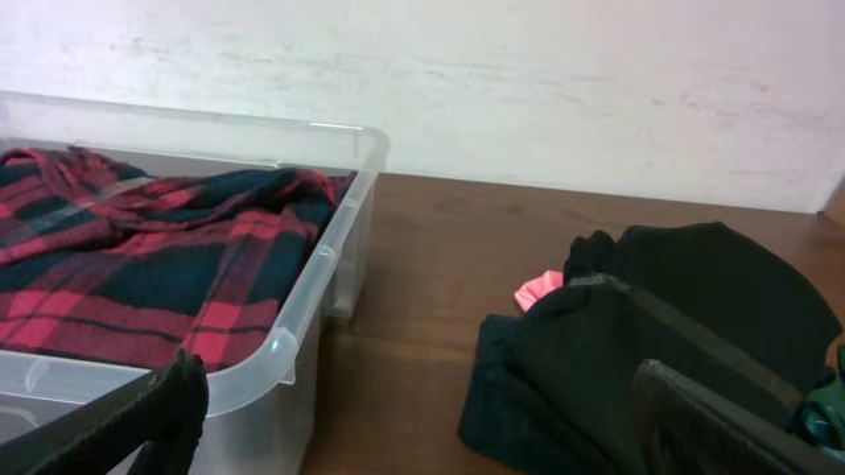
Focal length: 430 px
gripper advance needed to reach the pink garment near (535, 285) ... 10 inches
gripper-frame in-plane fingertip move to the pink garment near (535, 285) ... Right 4 inches, then down 5 inches
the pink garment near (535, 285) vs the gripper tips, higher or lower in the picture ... Higher
